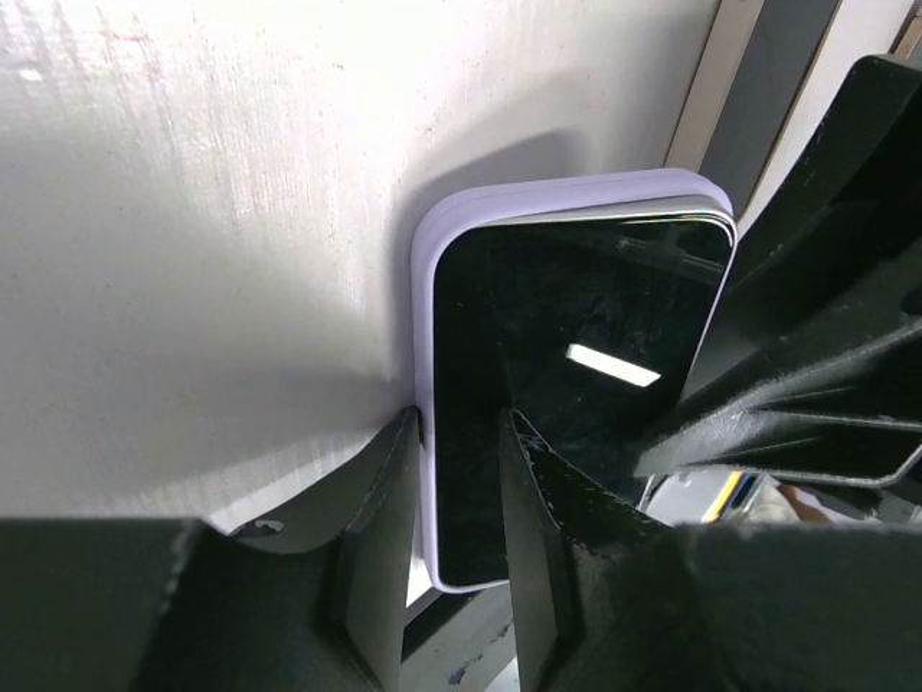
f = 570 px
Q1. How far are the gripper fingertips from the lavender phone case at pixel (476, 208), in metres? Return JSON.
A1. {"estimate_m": 0.059}

